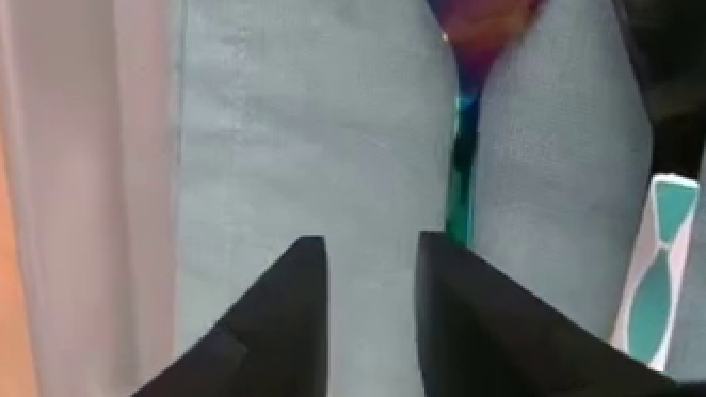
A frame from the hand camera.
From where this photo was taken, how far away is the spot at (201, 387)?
It's 6.1 cm away.

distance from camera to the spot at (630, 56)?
Somewhere near 10.8 cm.

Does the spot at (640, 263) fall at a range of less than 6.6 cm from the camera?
no

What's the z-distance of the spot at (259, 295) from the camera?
8.1 cm or so.

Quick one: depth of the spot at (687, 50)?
Roughly 10.4 cm from the viewpoint.

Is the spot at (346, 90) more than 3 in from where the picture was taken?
yes

